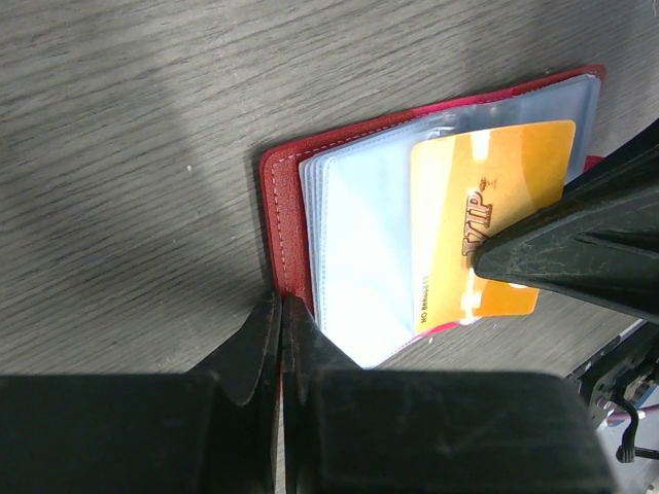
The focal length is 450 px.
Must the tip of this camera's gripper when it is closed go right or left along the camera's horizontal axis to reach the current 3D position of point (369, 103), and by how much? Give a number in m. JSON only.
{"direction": "right", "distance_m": 0.030}

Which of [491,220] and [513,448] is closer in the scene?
[513,448]

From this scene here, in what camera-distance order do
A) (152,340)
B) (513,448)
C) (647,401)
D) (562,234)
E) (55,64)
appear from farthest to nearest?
(647,401) > (562,234) > (152,340) > (55,64) > (513,448)

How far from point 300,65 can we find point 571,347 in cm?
28.8

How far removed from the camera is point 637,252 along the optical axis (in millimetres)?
156

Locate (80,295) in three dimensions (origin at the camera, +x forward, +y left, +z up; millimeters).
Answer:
(112, 66, -13)

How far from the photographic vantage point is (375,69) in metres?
0.14

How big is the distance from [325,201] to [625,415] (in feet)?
1.34

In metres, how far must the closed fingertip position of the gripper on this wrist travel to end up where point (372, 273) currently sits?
0.04

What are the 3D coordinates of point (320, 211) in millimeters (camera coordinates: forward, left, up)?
(136, 3, 11)

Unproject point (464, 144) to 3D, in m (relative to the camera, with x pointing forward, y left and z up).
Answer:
(0.156, -0.046, 0.035)

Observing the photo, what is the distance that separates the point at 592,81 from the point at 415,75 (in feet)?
0.29

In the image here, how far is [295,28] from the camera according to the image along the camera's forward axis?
116 mm

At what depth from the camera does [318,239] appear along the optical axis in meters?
0.14

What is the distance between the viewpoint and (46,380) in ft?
0.10

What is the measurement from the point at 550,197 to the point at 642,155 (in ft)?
0.09

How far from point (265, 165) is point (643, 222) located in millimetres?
124

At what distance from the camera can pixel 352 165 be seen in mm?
137

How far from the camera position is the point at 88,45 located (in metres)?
0.09

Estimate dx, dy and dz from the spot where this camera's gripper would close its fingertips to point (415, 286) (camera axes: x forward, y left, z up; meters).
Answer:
(0.028, -0.050, 0.003)

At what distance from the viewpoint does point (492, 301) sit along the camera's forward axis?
19.5 centimetres

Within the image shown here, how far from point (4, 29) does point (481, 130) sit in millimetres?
138

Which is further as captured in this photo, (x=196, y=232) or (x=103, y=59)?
(x=196, y=232)

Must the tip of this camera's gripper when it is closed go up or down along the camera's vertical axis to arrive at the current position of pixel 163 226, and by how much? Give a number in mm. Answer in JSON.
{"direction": "up", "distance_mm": 24}

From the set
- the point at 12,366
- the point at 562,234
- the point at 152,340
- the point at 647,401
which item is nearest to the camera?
the point at 12,366

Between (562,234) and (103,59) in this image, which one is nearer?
(103,59)

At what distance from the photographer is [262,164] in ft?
0.41
